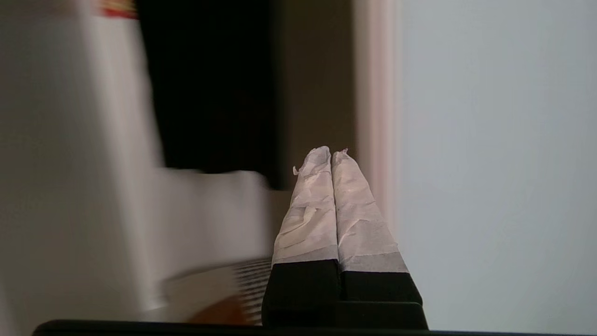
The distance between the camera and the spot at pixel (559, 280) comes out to 16.4 inches.
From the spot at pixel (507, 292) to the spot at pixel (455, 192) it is 6.8 inches.
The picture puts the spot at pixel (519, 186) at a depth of 14.3 inches.
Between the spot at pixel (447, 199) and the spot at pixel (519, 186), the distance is 4.1 inches.
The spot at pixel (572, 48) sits 13.4 inches from the camera.
